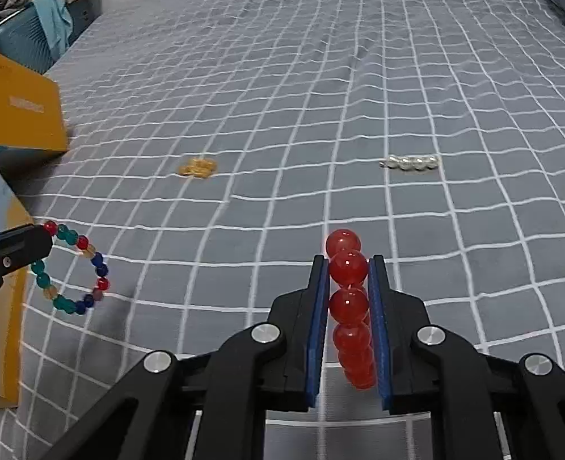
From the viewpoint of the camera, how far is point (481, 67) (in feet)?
1.296

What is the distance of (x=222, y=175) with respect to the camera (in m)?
0.346

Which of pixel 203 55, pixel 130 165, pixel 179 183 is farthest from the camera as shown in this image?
pixel 203 55

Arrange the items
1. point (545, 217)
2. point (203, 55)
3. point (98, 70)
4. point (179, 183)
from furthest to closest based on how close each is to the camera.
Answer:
point (98, 70) > point (203, 55) > point (179, 183) > point (545, 217)

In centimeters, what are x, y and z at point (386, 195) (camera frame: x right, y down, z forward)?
(8.5, -2.8, 27.6)

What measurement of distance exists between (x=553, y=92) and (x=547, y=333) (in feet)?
1.132

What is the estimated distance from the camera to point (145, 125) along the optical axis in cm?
46.3

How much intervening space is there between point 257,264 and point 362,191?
106 mm

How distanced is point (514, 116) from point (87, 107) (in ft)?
2.382

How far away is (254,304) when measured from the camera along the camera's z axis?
0.238 meters

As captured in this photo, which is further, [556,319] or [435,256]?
[435,256]

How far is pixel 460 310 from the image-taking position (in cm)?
19.8

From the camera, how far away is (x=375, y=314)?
86 millimetres

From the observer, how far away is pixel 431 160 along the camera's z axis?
0.286 meters

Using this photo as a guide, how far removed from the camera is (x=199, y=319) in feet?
0.784

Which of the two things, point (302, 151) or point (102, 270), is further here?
point (302, 151)

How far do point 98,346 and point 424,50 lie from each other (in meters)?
0.570

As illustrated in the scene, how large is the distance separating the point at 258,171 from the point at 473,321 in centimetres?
23.5

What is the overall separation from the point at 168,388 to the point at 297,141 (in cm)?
32.0

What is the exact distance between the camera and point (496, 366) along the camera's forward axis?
0.210 feet

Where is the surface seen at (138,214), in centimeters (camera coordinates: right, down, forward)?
(-14.6, -1.1, 33.1)

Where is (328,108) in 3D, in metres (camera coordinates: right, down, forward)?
(0.052, -0.143, 0.391)
